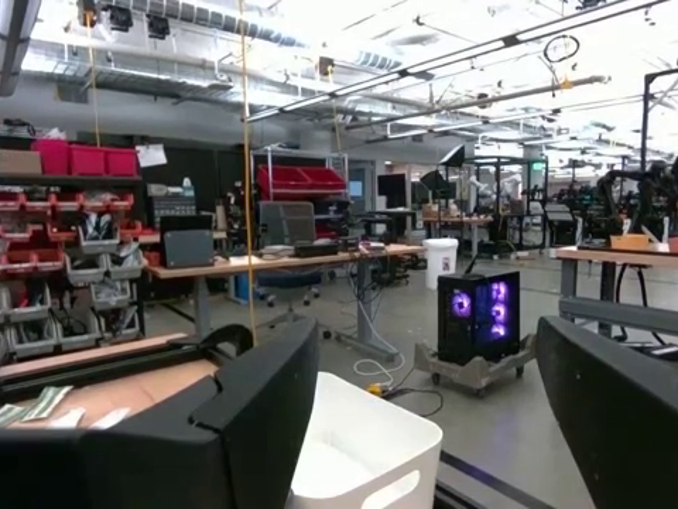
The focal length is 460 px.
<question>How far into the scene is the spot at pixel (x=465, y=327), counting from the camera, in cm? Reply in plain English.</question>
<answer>The depth of the spot at pixel (x=465, y=327) is 230.1 centimetres.</answer>
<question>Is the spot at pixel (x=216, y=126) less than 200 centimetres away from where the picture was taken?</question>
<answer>No</answer>
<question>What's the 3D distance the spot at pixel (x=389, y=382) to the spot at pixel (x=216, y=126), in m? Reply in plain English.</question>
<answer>The real-world distance between the spot at pixel (x=389, y=382) and the spot at pixel (x=216, y=126) is approximately 3.504 metres.</answer>
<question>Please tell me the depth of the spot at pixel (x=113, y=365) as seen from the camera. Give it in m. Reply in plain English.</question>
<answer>From where the picture was taken, the spot at pixel (x=113, y=365) is about 0.779 metres away.</answer>
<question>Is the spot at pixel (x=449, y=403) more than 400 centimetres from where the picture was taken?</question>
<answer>No</answer>
